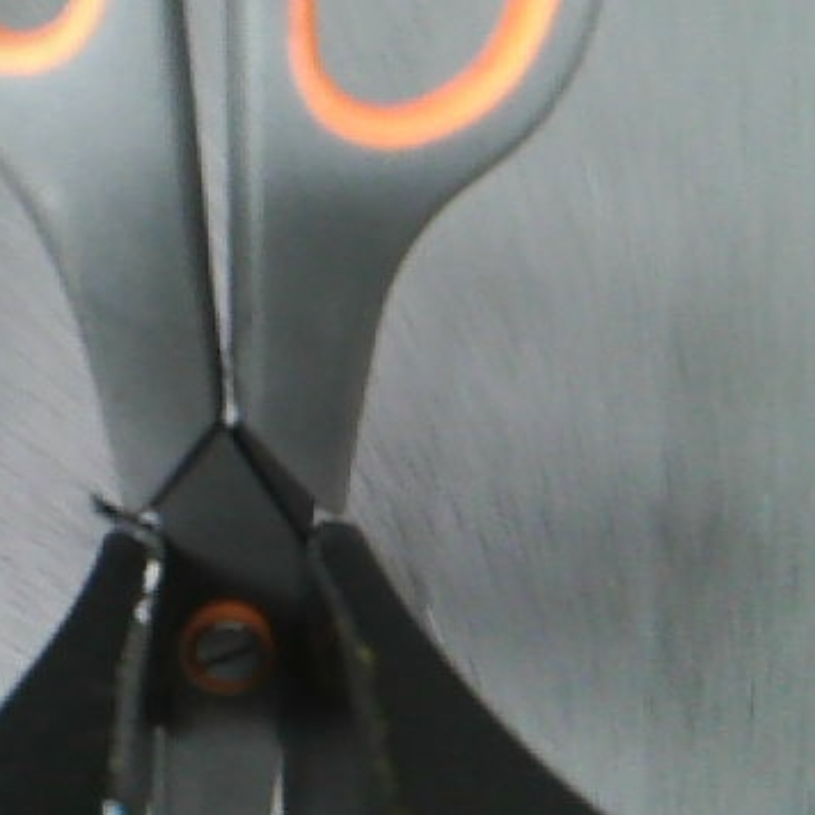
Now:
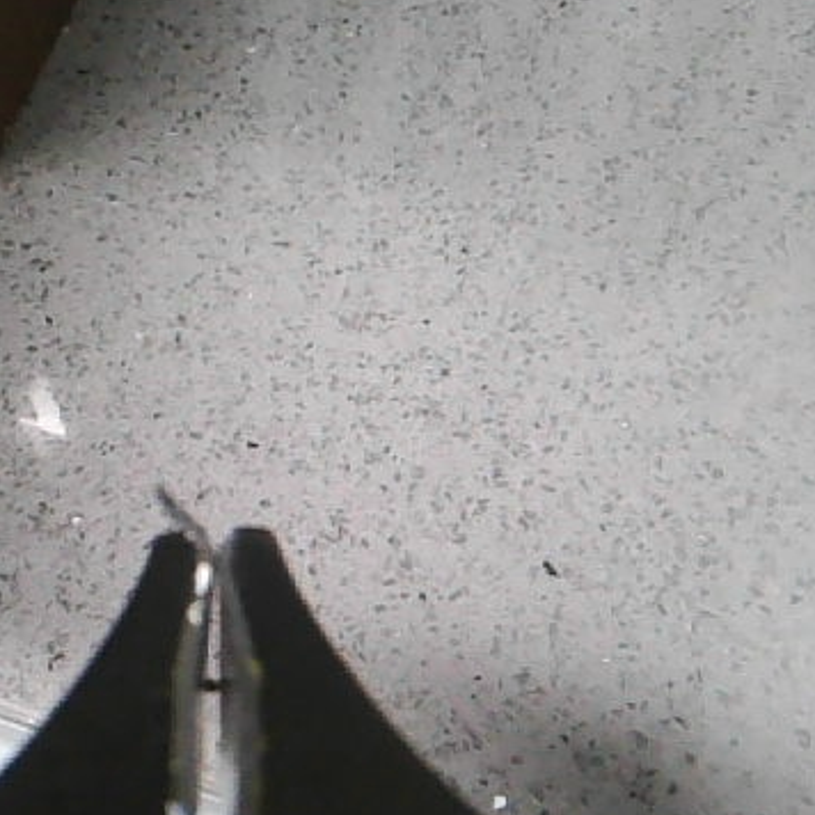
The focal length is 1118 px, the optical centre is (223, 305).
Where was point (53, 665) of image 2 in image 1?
out of view
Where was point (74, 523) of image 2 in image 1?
out of view
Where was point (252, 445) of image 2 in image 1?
out of view
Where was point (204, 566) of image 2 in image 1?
on the gripper
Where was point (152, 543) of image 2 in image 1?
on the gripper
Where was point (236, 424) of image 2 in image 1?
out of view
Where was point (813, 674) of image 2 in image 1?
out of view
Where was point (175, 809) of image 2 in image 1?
on the gripper
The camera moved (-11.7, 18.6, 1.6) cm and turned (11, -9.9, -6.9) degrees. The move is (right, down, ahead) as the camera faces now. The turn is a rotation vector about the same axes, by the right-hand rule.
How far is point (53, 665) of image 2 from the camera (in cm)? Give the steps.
Same point in image 1: out of view, so can't triangulate
Depth ≈ 24.8 cm
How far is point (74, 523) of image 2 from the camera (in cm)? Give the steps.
Same point in image 1: out of view, so can't triangulate
Depth ≈ 26.1 cm
